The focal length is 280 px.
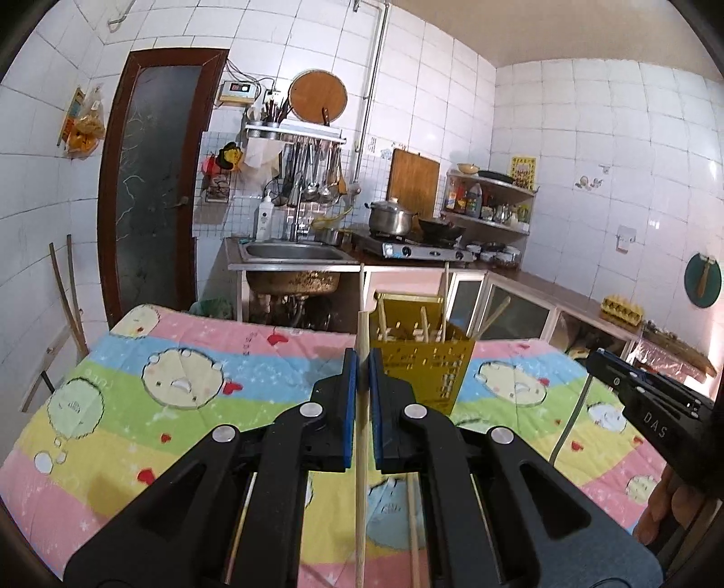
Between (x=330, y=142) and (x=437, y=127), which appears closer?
(x=330, y=142)

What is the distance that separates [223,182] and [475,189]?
176.7 centimetres

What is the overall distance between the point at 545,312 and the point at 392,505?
1.503 m

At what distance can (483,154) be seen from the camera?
215.0 centimetres

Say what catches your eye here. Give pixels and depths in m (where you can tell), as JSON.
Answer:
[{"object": "striped cartoon-print quilt", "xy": [159, 407], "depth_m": 0.271}, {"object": "yellow perforated utensil holder", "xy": [426, 376], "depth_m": 0.351}, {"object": "pale wooden chopstick", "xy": [361, 498]}]

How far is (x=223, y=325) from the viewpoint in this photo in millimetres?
515

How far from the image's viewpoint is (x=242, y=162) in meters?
1.196

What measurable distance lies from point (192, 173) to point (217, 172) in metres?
0.199

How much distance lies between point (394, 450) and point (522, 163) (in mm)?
2525

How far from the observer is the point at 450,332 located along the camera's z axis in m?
0.412

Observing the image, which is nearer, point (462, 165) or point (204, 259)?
point (204, 259)

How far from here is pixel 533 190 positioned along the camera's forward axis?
1842mm

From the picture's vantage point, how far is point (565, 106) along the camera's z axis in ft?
4.668

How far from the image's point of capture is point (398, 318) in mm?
401

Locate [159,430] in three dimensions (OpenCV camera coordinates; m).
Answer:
(-0.245, 0.173, 0.239)

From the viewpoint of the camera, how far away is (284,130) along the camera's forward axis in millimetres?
1300

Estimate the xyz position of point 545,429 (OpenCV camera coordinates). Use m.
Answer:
(0.296, 0.229, 0.337)

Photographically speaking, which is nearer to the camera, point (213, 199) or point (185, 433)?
point (185, 433)
